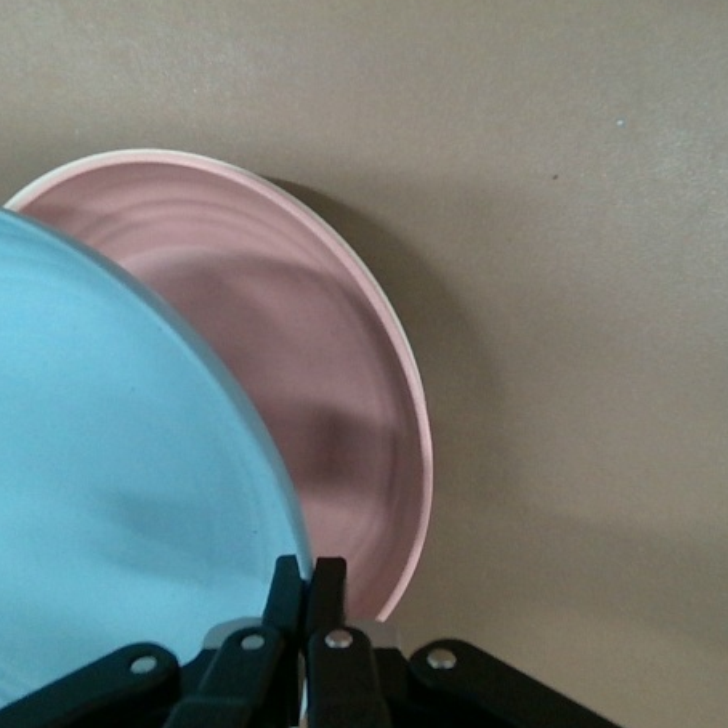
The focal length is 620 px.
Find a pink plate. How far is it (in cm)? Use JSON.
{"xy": [279, 295], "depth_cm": 21.2}
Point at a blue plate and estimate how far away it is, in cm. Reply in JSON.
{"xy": [66, 491], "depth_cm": 19.2}
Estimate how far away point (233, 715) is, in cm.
8.9
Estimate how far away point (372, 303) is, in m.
0.178
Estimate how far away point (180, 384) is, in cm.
16.4
